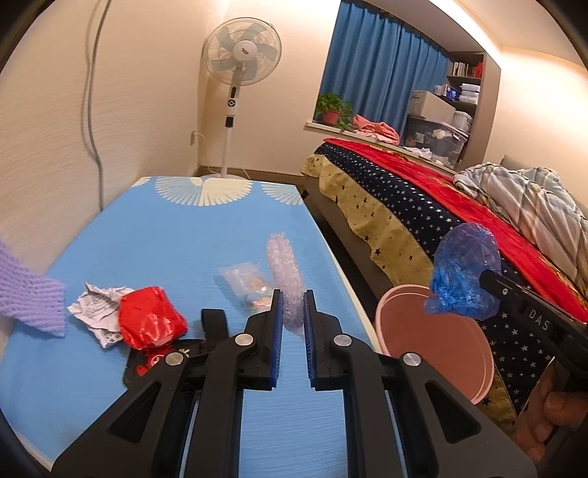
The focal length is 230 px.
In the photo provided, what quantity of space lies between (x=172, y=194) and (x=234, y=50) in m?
0.952

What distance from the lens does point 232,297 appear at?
0.891 ft

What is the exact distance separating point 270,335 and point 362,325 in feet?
0.687

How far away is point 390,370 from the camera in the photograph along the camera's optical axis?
64mm

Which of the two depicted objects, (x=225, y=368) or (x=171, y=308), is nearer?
(x=225, y=368)

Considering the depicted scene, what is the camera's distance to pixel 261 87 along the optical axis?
4.190 ft

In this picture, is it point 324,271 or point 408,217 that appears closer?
point 324,271

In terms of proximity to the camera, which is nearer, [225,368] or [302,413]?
[225,368]

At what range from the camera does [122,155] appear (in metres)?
0.403

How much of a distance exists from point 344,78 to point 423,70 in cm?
115.5

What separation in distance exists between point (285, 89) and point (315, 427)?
1.691 metres

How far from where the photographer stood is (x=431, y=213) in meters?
0.449

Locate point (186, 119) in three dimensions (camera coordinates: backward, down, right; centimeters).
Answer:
(-93.0, -60.6, -54.5)

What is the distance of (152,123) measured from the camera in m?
0.542

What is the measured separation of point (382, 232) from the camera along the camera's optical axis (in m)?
0.604

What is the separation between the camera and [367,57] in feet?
5.685

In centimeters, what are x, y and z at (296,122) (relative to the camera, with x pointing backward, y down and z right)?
(-148.7, -85.0, 1.5)
